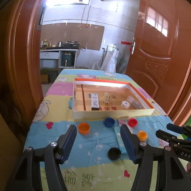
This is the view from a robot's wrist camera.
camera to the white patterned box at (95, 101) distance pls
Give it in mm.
305
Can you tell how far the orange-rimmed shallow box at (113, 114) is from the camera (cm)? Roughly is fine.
26
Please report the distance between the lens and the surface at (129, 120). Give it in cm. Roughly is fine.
25
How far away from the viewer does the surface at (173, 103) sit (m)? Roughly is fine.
0.49
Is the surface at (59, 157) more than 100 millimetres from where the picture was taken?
no
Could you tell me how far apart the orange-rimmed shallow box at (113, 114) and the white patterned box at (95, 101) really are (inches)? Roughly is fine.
3
